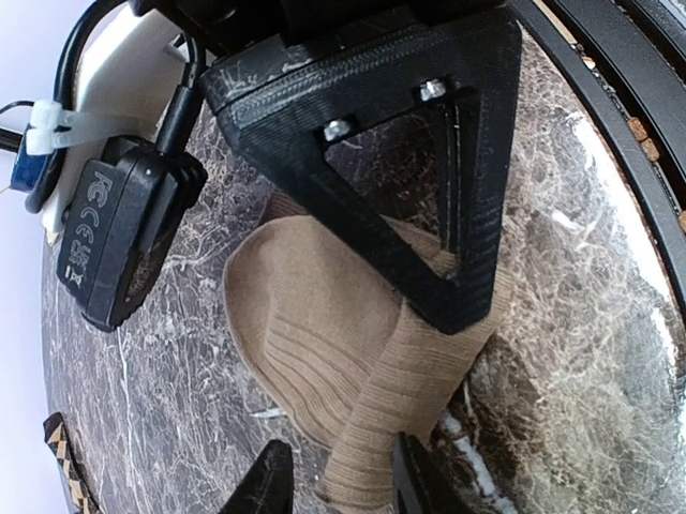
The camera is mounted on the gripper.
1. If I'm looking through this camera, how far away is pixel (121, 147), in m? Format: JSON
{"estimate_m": 0.080}
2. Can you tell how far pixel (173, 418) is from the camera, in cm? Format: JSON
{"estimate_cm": 20.6}
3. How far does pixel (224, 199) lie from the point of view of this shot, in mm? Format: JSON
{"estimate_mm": 200}
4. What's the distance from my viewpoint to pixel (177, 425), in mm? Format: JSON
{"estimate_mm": 203}
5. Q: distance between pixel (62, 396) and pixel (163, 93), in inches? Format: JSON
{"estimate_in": 18.9}
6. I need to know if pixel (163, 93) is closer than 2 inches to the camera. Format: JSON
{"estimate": false}
